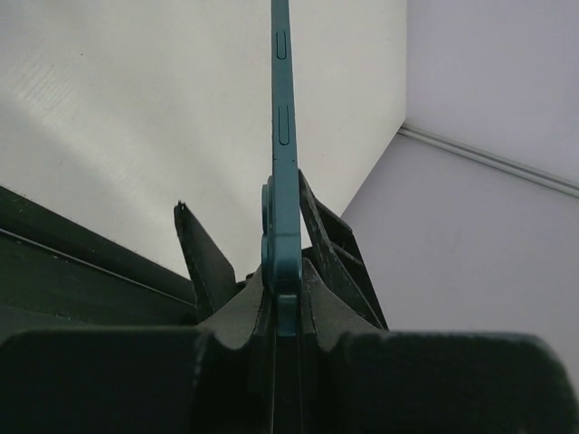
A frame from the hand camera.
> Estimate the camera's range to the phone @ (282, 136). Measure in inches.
It's roughly 4.7 inches from the lens.
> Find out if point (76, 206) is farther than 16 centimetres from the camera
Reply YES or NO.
YES.
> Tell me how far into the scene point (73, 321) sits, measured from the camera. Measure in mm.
I'd estimate 420 millimetres.
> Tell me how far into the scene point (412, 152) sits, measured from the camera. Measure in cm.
105.7 centimetres, roughly.
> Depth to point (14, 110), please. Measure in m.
Maybe 0.281 metres.
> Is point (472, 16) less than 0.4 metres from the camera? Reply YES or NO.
NO.
